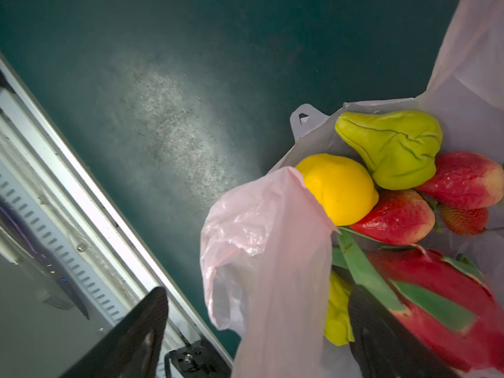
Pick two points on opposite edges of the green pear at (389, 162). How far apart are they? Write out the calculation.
True size: about 6.5 cm
Edges: (388, 113), (390, 189)
Apparent size = sqrt((390 - 388)^2 + (189 - 113)^2) = 76 px
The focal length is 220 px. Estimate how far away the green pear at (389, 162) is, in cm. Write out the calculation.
Distance from the camera = focal length * true size / apparent size = 220 * 6.5 / 76 = 18.8 cm
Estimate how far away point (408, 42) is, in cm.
21.6
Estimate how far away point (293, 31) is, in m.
0.223
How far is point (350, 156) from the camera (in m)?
0.247
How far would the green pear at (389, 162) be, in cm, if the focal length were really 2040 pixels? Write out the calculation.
Distance from the camera = focal length * true size / apparent size = 2040 * 6.5 / 76 = 174.5 cm
